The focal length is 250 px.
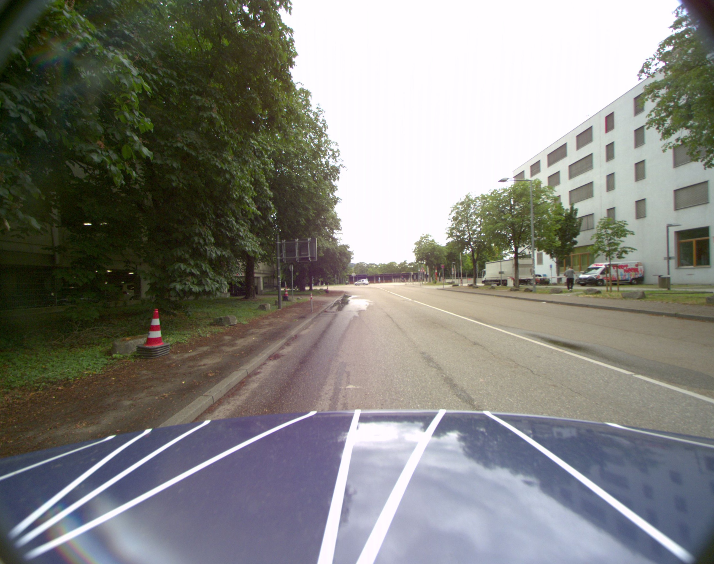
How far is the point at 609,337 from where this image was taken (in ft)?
21.3

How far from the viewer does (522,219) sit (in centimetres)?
2038

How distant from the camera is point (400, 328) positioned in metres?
8.77

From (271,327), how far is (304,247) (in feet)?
19.8

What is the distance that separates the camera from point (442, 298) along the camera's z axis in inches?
787

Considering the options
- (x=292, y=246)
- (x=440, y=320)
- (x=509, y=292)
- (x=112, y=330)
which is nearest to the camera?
(x=112, y=330)

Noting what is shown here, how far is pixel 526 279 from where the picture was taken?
3067 cm

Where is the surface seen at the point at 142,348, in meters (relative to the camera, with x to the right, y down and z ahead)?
(-4.22, 1.25, 4.90)

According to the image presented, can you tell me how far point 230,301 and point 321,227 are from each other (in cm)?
824

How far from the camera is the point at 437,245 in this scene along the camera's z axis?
4557 centimetres

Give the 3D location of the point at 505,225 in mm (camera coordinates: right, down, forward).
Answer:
(12314, -4930, 20983)

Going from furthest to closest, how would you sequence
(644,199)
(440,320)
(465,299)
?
(644,199), (465,299), (440,320)

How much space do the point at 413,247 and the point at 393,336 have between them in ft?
159

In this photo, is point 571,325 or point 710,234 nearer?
point 571,325

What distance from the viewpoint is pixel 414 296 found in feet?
76.1

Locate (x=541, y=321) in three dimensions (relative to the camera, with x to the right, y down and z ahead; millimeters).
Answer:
(6511, 1302, 8903)

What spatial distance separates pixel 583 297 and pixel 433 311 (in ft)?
30.1

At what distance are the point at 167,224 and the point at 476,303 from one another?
15200 mm

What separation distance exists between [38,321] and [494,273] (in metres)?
40.2

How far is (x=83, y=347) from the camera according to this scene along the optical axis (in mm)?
5670

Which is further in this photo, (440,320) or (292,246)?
(292,246)

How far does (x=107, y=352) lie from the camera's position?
5.52 m

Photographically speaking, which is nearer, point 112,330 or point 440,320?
point 112,330
